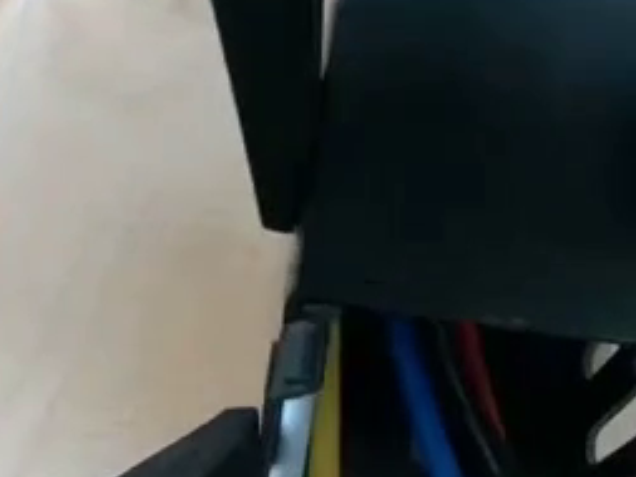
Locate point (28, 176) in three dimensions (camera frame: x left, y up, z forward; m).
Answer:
(0.050, 0.010, 0.150)

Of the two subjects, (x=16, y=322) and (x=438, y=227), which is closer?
(x=438, y=227)

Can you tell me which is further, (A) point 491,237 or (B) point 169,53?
(B) point 169,53

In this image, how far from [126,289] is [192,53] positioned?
53 mm

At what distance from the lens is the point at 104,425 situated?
0.424ft

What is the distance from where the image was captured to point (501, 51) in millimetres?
122

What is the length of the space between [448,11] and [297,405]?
0.208 feet

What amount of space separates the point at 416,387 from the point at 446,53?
0.052 meters

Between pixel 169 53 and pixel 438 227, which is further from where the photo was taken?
pixel 169 53

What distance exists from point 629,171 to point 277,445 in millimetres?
63

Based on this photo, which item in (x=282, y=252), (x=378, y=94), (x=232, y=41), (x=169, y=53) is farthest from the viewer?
(x=169, y=53)

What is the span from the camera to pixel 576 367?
0.423 ft

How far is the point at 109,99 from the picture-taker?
0.527ft

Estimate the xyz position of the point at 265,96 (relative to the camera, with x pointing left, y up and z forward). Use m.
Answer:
(0.006, 0.017, 0.102)

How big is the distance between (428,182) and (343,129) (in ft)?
0.047

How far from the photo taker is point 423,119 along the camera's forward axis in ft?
0.382

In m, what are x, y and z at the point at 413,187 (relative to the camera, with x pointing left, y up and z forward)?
(-0.013, 0.007, 0.111)

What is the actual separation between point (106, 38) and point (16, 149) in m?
0.030

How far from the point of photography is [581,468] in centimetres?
12.3

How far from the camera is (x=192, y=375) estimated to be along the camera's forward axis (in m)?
0.135

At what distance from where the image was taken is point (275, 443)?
4.33 inches

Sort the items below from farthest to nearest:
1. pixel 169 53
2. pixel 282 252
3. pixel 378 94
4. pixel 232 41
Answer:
pixel 169 53
pixel 282 252
pixel 378 94
pixel 232 41

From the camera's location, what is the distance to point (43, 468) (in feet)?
0.410
